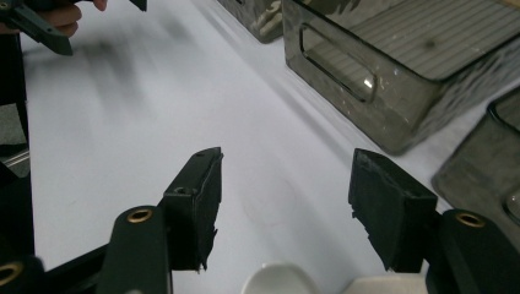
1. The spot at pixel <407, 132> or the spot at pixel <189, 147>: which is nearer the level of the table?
the spot at pixel <189, 147>
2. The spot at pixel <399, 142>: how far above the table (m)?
0.017 metres
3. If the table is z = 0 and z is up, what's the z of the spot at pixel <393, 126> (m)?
0.028 metres
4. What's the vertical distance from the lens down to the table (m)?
0.183 metres
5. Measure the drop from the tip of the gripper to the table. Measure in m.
0.087 metres
